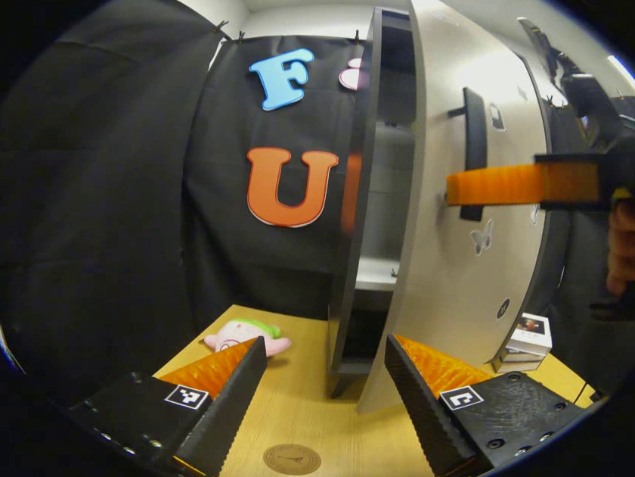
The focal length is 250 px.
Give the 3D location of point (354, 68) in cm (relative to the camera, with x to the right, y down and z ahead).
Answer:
(12.9, -73.8, 70.2)

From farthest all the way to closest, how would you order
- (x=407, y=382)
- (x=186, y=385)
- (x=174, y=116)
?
1. (x=174, y=116)
2. (x=407, y=382)
3. (x=186, y=385)

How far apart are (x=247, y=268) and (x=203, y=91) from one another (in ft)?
2.58

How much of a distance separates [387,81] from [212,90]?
644mm

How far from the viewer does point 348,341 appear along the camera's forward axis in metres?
0.46

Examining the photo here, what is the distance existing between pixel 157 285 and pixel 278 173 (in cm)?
60.5

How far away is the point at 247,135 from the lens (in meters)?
0.74

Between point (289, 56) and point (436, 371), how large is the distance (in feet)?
3.60

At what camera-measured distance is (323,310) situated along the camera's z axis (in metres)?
0.79

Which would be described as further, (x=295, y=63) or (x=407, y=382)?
(x=295, y=63)

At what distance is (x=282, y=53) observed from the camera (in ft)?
2.29

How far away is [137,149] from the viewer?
0.54 meters

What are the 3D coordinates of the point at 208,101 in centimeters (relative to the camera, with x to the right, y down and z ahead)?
(-42.3, -57.6, 70.6)

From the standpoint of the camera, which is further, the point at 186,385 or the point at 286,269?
the point at 286,269

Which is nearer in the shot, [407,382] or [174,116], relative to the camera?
[407,382]

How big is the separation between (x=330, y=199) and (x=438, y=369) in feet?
2.24

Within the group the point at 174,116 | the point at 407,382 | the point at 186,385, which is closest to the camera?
the point at 186,385

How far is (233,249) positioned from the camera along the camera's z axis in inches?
30.62

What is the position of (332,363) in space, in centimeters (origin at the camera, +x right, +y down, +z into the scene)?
(2.2, 24.7, 36.9)

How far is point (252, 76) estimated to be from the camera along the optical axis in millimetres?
712

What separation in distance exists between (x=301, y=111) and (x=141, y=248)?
0.74 metres

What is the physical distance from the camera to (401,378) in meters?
0.11

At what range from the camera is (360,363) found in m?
0.39
